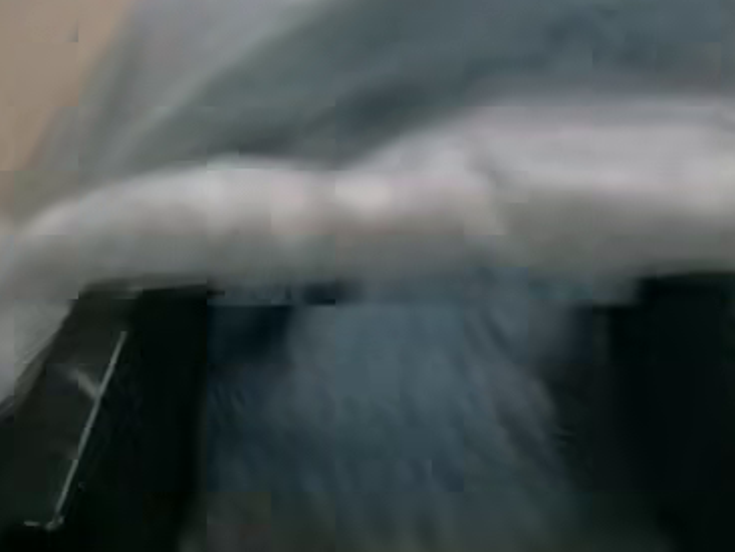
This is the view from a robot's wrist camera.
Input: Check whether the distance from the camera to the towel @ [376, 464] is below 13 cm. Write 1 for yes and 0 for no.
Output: 1
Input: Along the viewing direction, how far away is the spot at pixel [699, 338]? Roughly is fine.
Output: ~7 cm
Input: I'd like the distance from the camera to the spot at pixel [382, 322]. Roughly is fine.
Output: ~8 cm
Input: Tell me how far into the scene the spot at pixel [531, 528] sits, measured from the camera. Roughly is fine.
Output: ~8 cm
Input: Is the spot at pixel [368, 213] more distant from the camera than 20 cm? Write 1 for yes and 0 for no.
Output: 0
